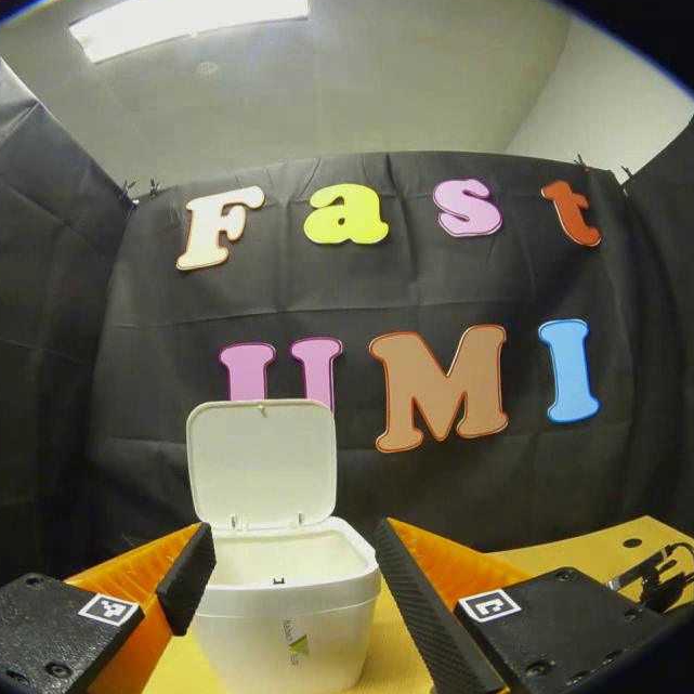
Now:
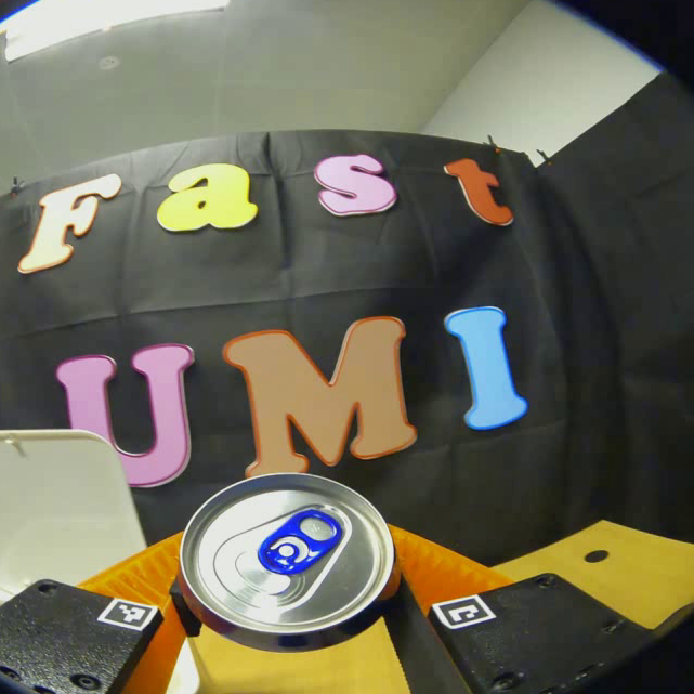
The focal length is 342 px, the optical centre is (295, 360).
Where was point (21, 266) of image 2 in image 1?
[178, 264]
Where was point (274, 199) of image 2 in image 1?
[401, 219]
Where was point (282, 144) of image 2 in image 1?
[401, 166]
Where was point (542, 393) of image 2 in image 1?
[613, 396]
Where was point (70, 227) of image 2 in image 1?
[223, 233]
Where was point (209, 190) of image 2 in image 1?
[346, 207]
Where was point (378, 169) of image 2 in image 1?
[486, 193]
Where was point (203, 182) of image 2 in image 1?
[339, 200]
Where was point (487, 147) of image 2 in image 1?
[578, 167]
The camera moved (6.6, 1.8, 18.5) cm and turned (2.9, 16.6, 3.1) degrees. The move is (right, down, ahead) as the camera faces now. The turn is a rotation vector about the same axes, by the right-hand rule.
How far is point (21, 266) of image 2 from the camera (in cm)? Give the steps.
In image 1: (178, 264)
Lens distortion: too large to triangulate
Depth by eye ≈ 62.9 cm
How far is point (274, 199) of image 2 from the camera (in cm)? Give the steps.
In image 1: (401, 219)
Lens distortion: too large to triangulate
Depth by eye ≈ 69.7 cm
